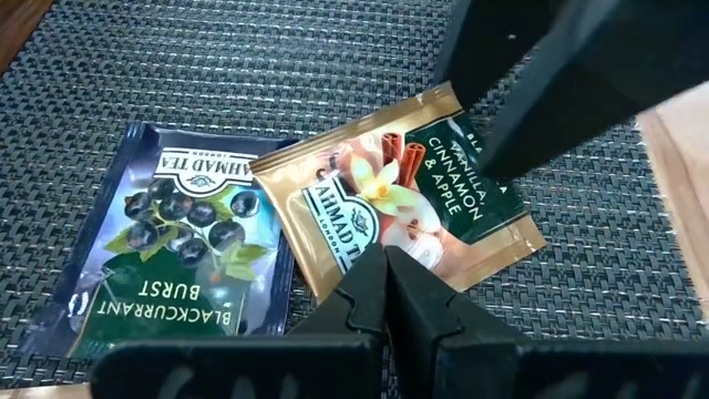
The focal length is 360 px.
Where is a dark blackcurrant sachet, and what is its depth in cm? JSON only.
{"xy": [178, 272], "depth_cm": 10.5}
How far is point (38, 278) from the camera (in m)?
0.10
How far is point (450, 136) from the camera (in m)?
0.12
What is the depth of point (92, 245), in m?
0.11
